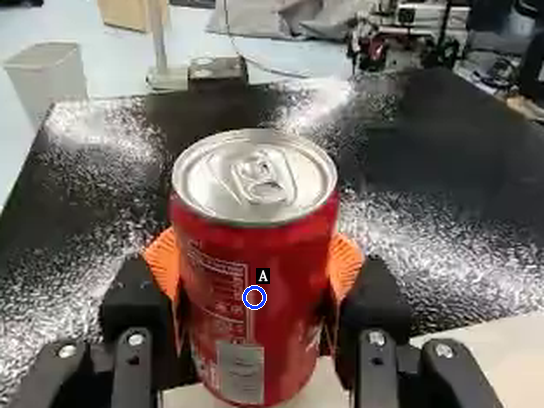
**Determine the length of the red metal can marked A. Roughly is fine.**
Probably 0.11 meters.

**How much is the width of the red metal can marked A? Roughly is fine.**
It's about 0.05 meters across.

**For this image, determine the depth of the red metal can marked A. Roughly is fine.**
It's 0.14 meters away.

